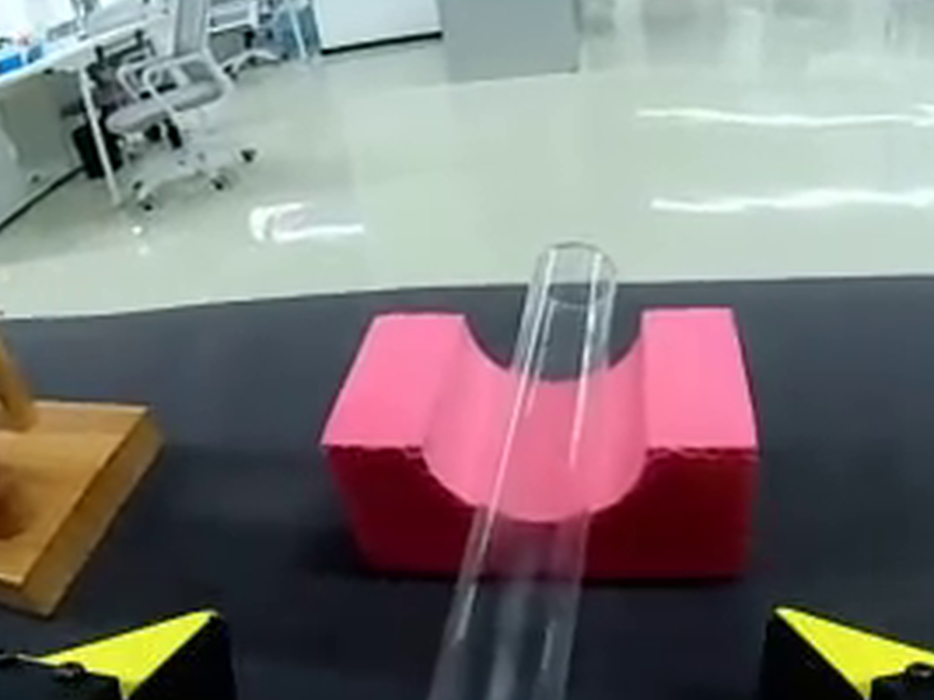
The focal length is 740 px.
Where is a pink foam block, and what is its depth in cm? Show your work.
Location: (411, 442)
Opposite edges: (327, 452), (754, 442)
Apparent size = sqrt((754 - 327)**2 + (452 - 442)**2) = 427 px
Physical size ~ 7.8 cm
Distance = focal length * physical size / apparent size = 740 * 7.8 / 427 = 13.5 cm
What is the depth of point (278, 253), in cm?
222.9
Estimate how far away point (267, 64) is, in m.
4.747
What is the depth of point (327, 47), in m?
4.700
